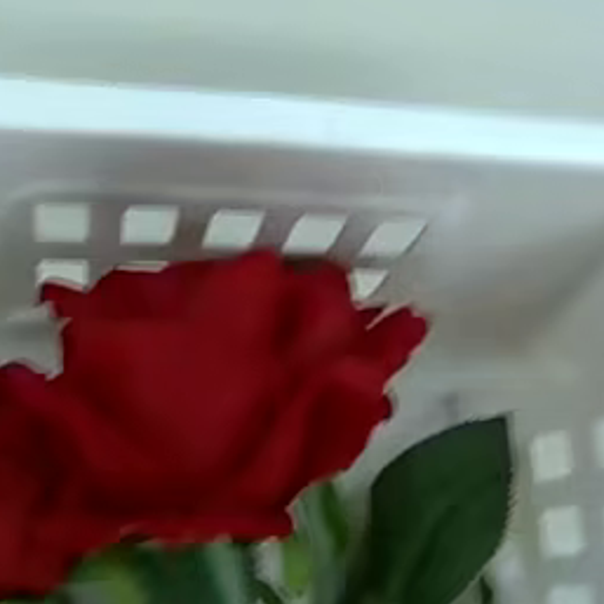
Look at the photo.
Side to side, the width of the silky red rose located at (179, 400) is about 8 centimetres.
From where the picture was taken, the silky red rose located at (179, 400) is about 22 centimetres away.
